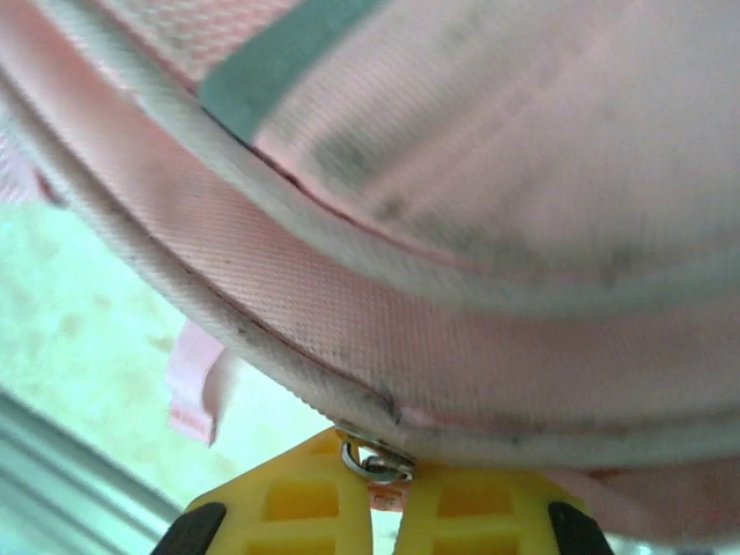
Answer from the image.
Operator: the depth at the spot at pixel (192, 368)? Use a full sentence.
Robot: The spot at pixel (192, 368) lies at roughly 21.1 centimetres from the camera.
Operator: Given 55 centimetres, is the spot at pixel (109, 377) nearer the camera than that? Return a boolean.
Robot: True
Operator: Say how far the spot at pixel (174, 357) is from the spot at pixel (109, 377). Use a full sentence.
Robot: The distance of the spot at pixel (174, 357) from the spot at pixel (109, 377) is about 4.7 centimetres.
